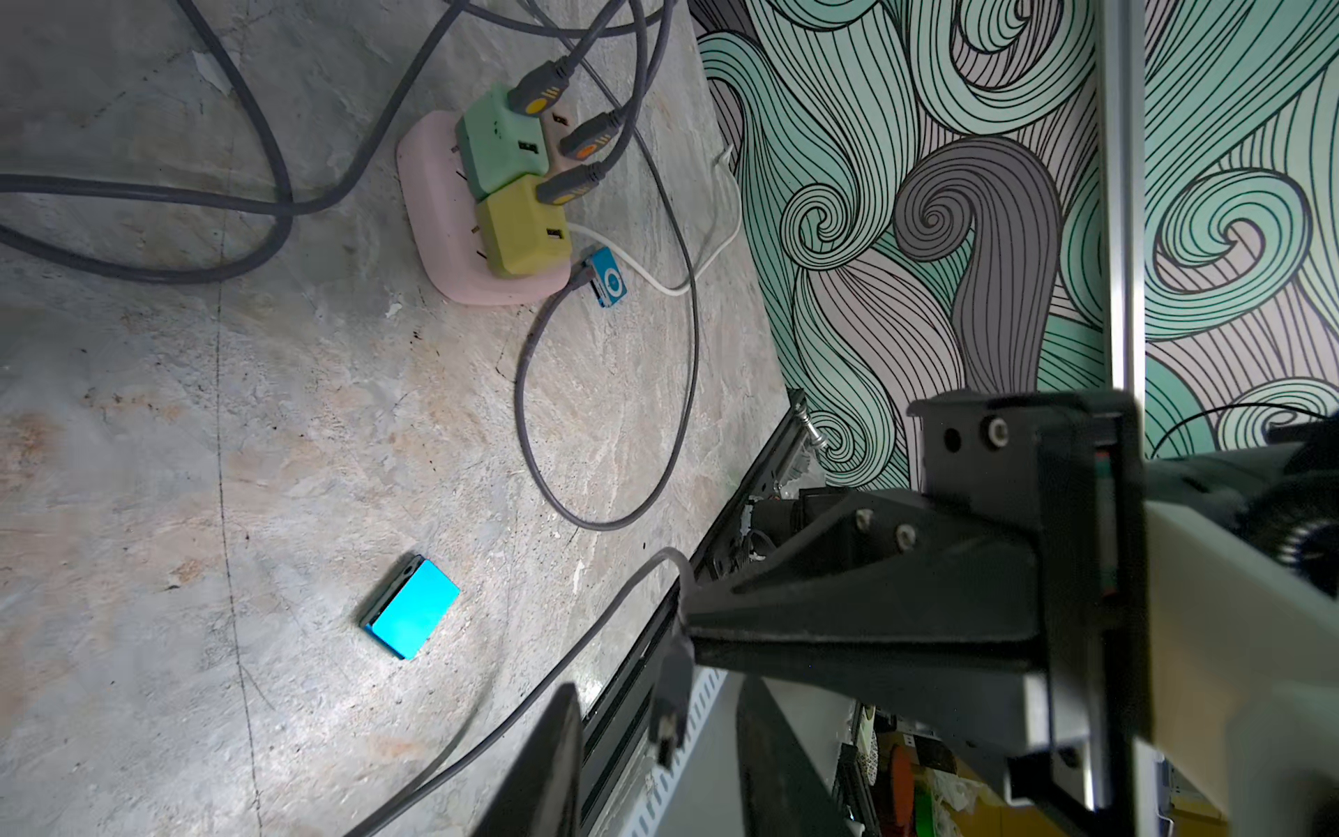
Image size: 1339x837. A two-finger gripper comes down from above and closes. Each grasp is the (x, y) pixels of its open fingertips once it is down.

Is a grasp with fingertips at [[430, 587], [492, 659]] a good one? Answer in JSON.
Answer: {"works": false, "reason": "finger_hits_object"}

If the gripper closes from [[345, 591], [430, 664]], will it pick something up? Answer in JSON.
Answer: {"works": true}

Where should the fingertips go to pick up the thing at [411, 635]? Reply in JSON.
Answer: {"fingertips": [[375, 573], [441, 634]]}

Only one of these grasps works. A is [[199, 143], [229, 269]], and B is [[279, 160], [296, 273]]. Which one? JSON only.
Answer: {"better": "A", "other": "misses"}

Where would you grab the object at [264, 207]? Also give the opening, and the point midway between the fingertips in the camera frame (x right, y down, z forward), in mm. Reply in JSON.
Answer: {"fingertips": [[117, 215], [310, 205]], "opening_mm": 67, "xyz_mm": [-186, -88, 201]}

